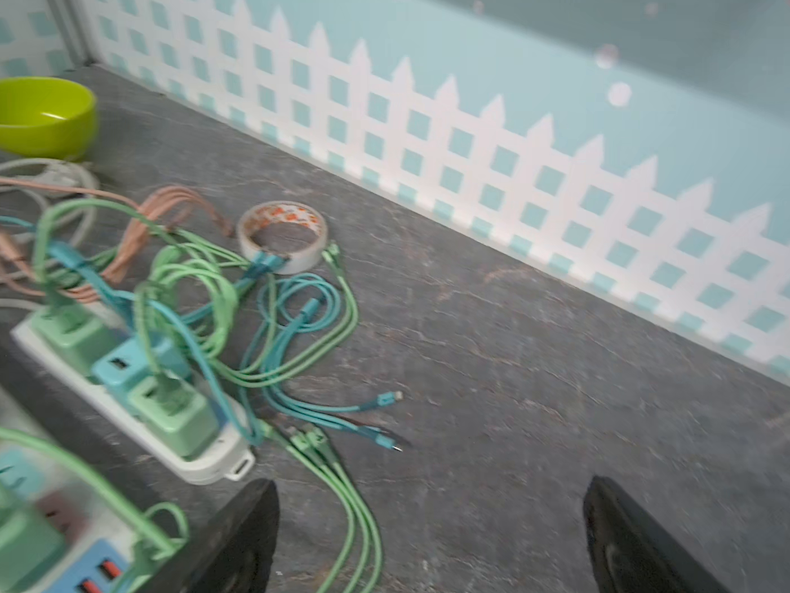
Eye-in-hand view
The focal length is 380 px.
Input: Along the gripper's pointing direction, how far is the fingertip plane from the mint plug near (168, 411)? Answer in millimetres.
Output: Close to 106 millimetres.
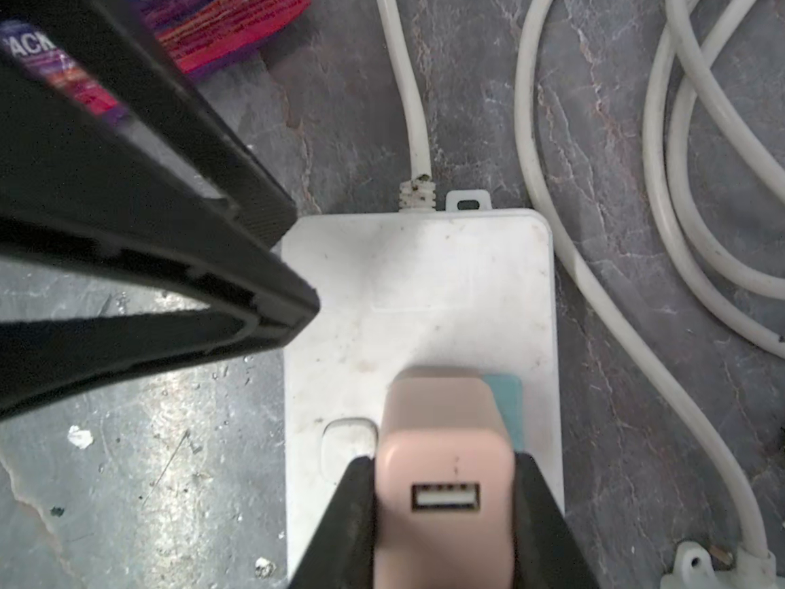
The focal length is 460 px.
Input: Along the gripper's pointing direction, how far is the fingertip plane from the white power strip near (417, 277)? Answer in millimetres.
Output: Close to 49 millimetres.
